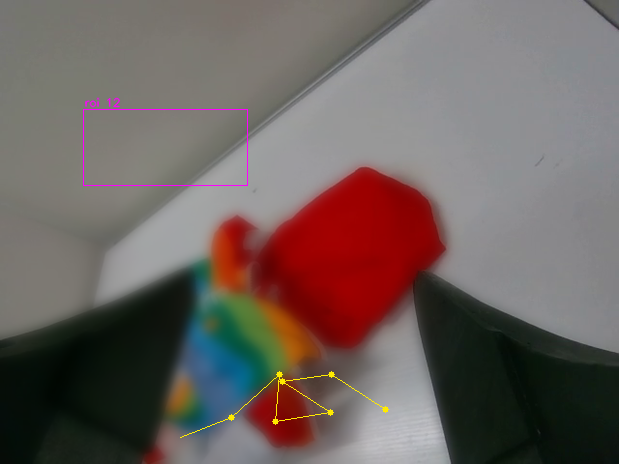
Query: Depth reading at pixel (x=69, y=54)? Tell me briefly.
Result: The scene depth at pixel (x=69, y=54) is 62.4 cm.
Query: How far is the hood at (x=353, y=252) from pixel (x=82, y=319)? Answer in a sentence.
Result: The distance separating the hood at (x=353, y=252) and pixel (x=82, y=319) is roughly 35.7 cm.
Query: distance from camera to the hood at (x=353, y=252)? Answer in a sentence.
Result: Looking through the camera, the hood at (x=353, y=252) is about 43.6 cm away.
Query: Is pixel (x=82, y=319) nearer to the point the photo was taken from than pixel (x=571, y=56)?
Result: yes
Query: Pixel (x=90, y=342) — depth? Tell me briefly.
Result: Judging by eye, pixel (x=90, y=342) is 8.1 cm from the camera.
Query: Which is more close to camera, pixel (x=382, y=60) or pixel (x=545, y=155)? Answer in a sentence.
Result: Between pixel (x=545, y=155) and pixel (x=382, y=60), the nearer to the camera turns out to be pixel (x=545, y=155).
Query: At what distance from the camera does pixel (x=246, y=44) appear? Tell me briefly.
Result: The distance from the camera to pixel (x=246, y=44) is 65.6 cm.
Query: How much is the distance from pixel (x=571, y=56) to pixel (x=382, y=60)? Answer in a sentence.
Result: The vector from pixel (x=571, y=56) to pixel (x=382, y=60) has a length of 27.3 cm.
